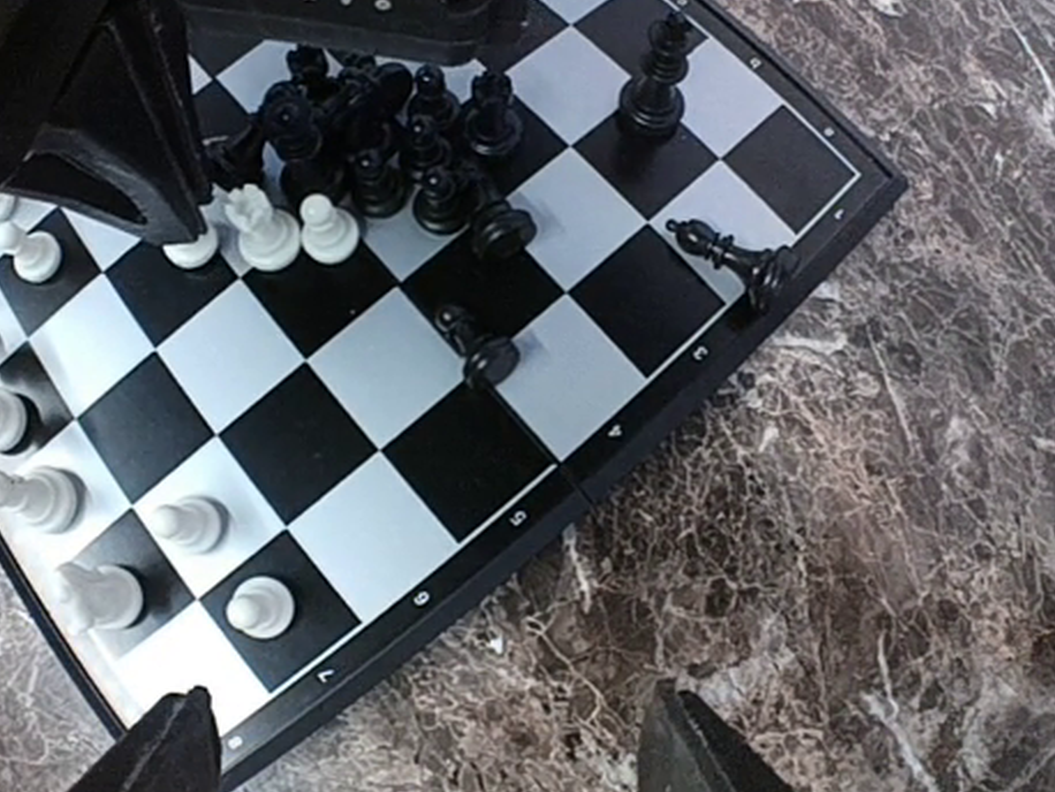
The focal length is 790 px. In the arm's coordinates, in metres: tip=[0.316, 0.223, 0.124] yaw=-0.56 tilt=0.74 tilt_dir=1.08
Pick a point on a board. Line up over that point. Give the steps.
Board: at (295, 397)
Where the gripper would land: (455, 650)
Offset right in the picture ≈ -0.042 m
Offset up in the picture ≈ 0.067 m
Picture right, in the arm's axes = (cos(yaw), sin(yaw)) = (cos(-0.56), sin(-0.56)) = (0.847, -0.531)
Picture up, in the arm's axes = (-sin(yaw), cos(yaw)) = (0.531, 0.847)
Move = offset right · picture right + offset up · picture up = -0.042 · (0.847, -0.531) + 0.067 · (0.531, 0.847) = (0.000, 0.079) m
New position = tip + move = (0.316, 0.223) + (0.000, 0.079) = (0.316, 0.302) m
Distance to move = √(0.000² + 0.079²) = 0.079 m
Lined up before the move (within 0.02 m)? 0.079 ≥ 0.02, so no
